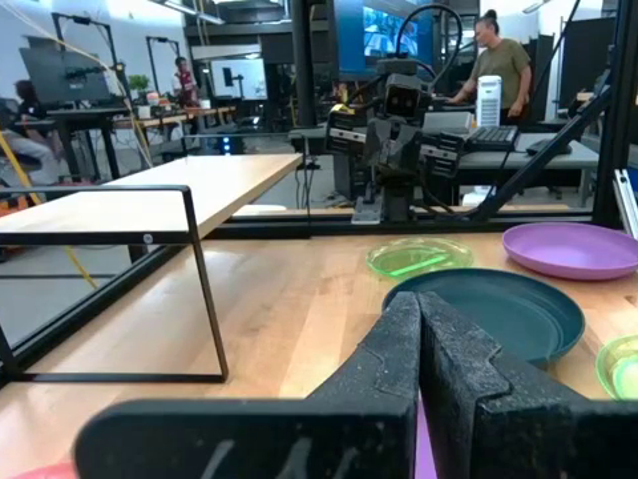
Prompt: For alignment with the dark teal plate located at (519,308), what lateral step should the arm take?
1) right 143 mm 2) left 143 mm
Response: 1

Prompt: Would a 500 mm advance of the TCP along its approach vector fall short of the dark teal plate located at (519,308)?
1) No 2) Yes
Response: 1

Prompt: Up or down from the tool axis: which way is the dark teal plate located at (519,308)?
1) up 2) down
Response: 2

